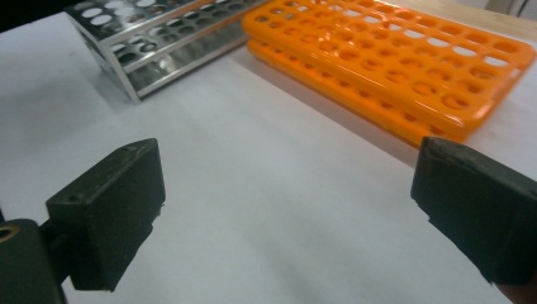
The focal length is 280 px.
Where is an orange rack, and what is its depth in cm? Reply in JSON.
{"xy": [404, 70], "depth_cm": 21.7}
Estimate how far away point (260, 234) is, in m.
0.191
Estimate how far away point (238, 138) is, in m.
0.250
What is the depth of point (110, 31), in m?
0.246
